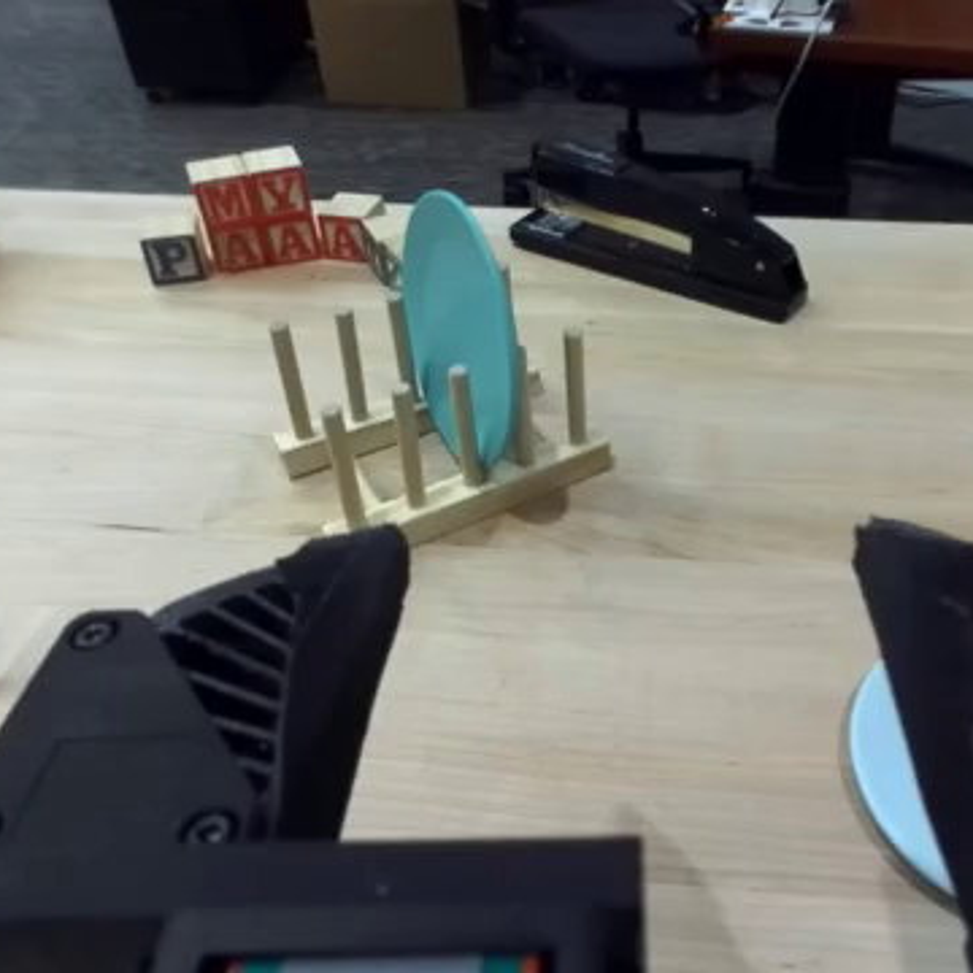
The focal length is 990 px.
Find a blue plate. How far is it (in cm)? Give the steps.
Location: (455, 285)
Endpoints: (438, 190), (485, 467)
Span in pixels = sqrt((485 - 438)**2 + (467 - 190)**2) = 281 px
Real span ~ 11.1 cm
Depth = focal length * real span / span in pixels = 990 * 11.1 / 281 = 39.1 cm
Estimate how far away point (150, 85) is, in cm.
317.2
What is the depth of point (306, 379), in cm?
49.8
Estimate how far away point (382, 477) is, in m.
0.439
